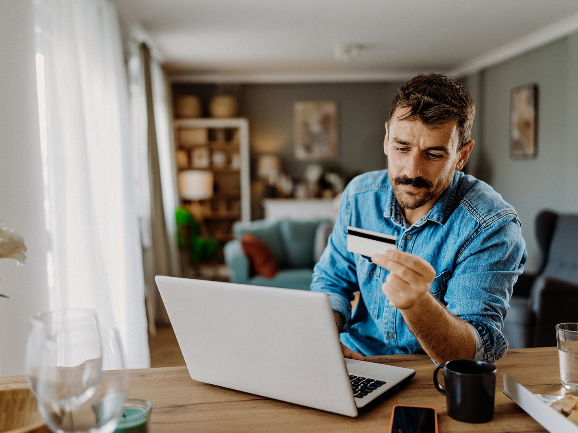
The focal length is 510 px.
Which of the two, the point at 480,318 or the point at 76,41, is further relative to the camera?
the point at 76,41

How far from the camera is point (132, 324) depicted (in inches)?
134

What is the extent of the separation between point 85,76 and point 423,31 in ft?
10.2

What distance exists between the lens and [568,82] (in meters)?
4.58

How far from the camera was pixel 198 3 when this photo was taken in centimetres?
371

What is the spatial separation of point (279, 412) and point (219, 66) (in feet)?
19.2

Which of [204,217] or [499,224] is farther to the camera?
[204,217]

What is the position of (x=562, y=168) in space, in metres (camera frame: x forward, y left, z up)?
(4.78, -2.55, 0.45)

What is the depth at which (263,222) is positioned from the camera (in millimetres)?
5071

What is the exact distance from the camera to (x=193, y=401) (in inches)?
36.5

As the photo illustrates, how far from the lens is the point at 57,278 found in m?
2.18

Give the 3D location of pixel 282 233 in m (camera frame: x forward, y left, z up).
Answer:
(4.86, 0.06, -0.16)

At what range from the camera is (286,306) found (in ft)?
2.61

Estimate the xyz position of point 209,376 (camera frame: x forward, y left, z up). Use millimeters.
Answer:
(983, 152, -306)

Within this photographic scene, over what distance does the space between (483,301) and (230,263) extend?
3288 mm

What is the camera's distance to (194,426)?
0.82m

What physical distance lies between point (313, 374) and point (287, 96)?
21.1ft

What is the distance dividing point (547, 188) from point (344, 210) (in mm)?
4221

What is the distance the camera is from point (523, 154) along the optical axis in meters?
5.36

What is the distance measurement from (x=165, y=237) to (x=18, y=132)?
10.2 feet

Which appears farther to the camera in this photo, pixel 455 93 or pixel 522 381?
pixel 455 93

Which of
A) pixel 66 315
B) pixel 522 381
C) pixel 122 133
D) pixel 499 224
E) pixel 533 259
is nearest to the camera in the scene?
pixel 66 315

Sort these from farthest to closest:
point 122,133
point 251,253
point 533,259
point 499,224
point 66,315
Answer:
point 533,259 → point 251,253 → point 122,133 → point 499,224 → point 66,315
